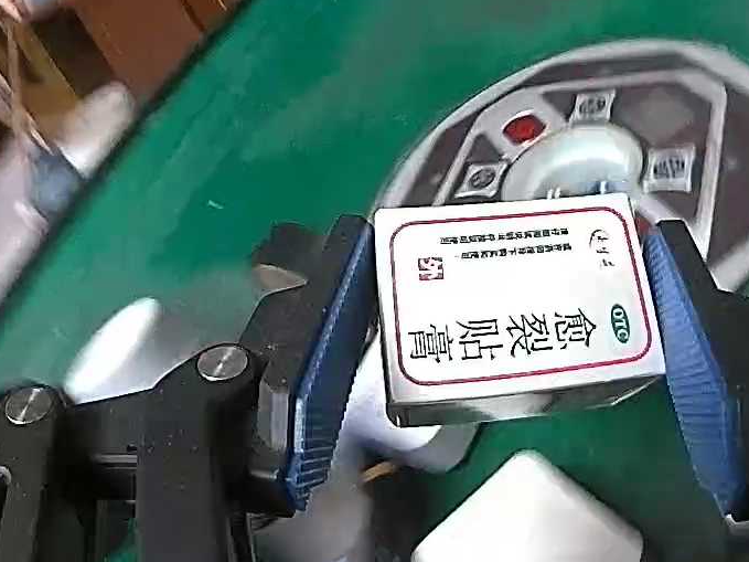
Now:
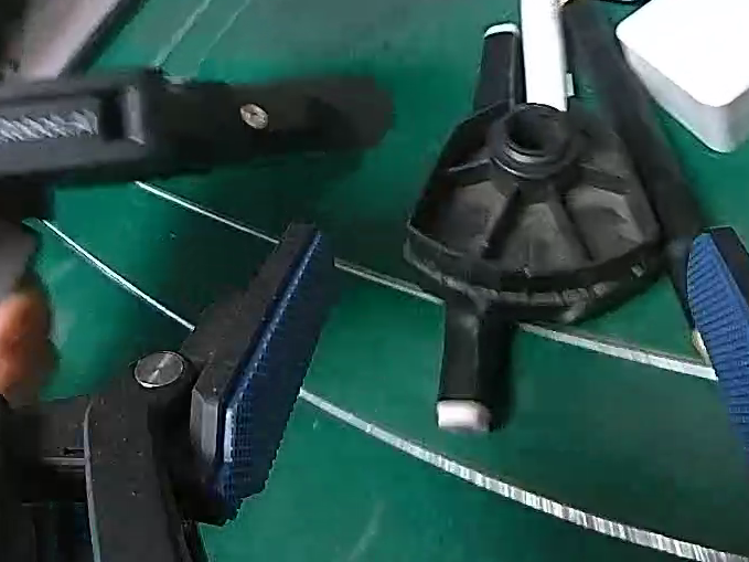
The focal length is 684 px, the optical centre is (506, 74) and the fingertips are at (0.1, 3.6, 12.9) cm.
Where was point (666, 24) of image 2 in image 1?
[474, 555]
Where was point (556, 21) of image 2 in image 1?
[362, 503]
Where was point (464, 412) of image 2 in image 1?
out of view
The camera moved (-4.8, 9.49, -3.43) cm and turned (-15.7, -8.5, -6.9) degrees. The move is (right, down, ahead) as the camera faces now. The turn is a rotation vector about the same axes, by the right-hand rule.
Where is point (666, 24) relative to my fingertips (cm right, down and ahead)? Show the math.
Match in image 1: (474, 555)
Lens distortion: too large to triangulate
Depth by eye ≈ 21.0 cm
Right of the camera = (x − centre x) × depth / focal length = (666 − 506) × 21.0 / 684 = 4.9 cm
Down from the camera = (y − centre y) × depth / focal length = (24 − 74) × 21.0 / 684 = -1.5 cm
Offset = (right, down, depth) − fingertips = (4.9, -1.5, 21.0) − (0.1, 3.6, 12.9) = (4.8, -5.1, 8.1) cm
Would the fingertips close on that exact spot? no
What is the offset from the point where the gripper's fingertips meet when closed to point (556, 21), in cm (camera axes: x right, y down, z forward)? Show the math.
Match in image 1: (362, 503)
Lens distortion: too large to triangulate
Depth by eye ≈ 25.0 cm
Right of the camera = (x − centre x) × depth / focal length = (556 − 506) × 25.0 / 684 = 1.8 cm
Down from the camera = (y − centre y) × depth / focal length = (21 − 74) × 25.0 / 684 = -1.9 cm
Offset = (right, down, depth) − fingertips = (1.8, -1.9, 25.0) − (0.1, 3.6, 12.9) = (1.7, -5.5, 12.1) cm
Would the fingertips close on that exact spot? no
